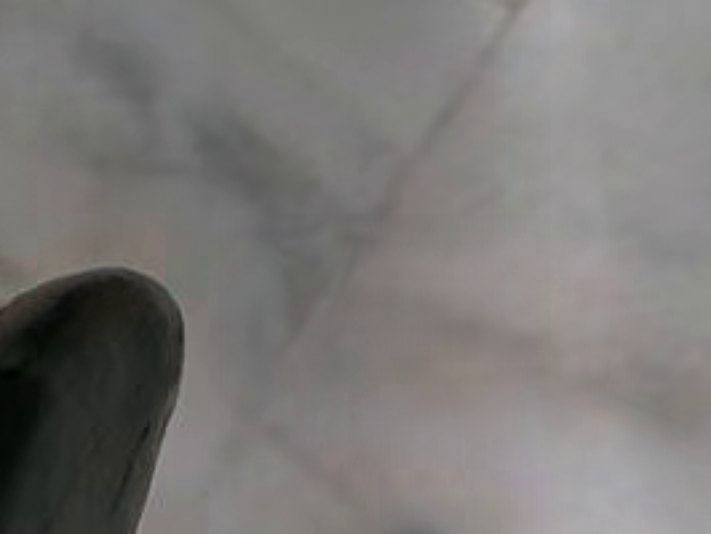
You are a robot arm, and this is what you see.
The spot at pixel 629,222 sits 64.2 centimeters from the camera.
From where the picture was taken, the spot at pixel 404,303 is about 65.2 centimeters away.
The estimated depth of the spot at pixel 207,407 from the camera is 65.9 centimeters.
The distance from the camera to the spot at pixel 185,81 comes out to 68.1 centimeters.
In camera coordinates, the spot at pixel 466,33 has a depth of 66.4 centimeters.
The spot at pixel 212,228 has a depth from the camera of 67.0 centimeters.
The range from the camera to the spot at pixel 156,92 is 68.3 centimeters.
